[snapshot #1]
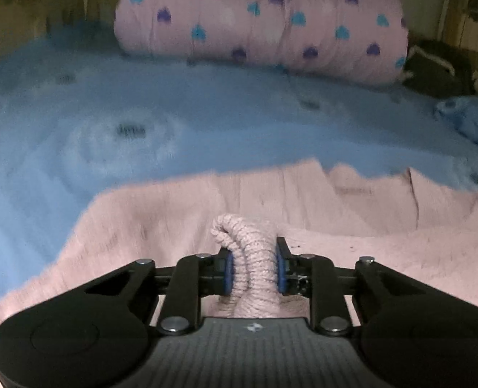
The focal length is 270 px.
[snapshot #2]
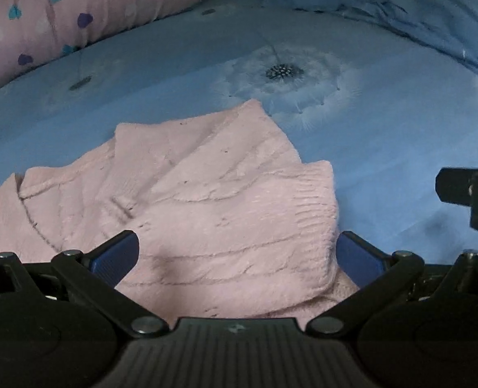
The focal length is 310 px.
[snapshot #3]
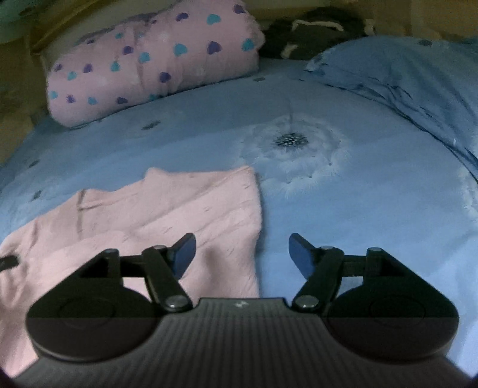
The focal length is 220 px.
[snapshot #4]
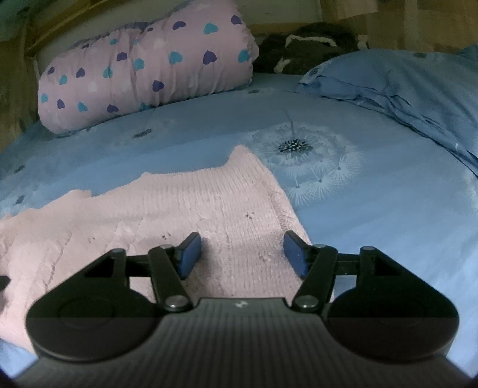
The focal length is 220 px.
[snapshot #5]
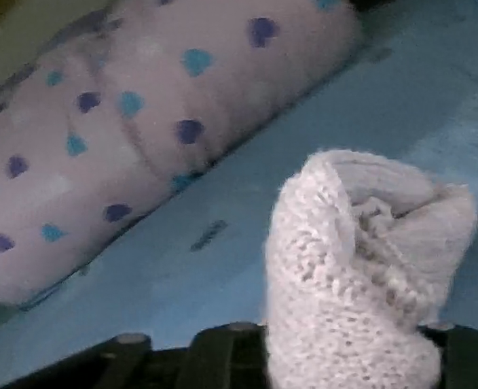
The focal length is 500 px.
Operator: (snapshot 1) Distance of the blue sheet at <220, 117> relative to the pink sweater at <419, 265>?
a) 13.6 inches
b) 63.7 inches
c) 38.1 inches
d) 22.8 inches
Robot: a
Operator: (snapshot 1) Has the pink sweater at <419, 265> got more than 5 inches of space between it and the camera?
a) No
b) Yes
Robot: b
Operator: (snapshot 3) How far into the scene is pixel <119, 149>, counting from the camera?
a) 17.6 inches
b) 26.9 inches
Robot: a
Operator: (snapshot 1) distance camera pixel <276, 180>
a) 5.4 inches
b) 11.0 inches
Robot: b
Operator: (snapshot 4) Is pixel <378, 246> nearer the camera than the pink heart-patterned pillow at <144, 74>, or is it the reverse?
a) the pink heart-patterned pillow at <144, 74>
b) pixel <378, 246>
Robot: b
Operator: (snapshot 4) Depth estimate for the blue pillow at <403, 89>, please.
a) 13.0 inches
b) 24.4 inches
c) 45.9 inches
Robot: a
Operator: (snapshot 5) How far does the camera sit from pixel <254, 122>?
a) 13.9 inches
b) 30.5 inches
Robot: b
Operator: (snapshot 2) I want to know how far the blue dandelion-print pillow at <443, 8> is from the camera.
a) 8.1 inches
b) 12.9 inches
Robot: b
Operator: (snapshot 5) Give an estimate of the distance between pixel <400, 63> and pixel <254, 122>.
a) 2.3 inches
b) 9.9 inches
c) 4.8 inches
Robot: b
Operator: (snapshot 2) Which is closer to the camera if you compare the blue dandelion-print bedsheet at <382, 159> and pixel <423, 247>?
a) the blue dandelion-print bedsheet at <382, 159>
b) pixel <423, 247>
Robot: b
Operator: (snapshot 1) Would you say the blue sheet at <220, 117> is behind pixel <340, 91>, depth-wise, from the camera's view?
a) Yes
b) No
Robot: b
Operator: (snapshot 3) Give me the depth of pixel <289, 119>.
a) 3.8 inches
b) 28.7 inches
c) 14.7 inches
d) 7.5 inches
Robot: c
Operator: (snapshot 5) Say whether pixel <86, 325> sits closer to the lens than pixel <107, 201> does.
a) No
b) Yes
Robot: b
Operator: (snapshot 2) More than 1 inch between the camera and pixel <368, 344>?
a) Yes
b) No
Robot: a
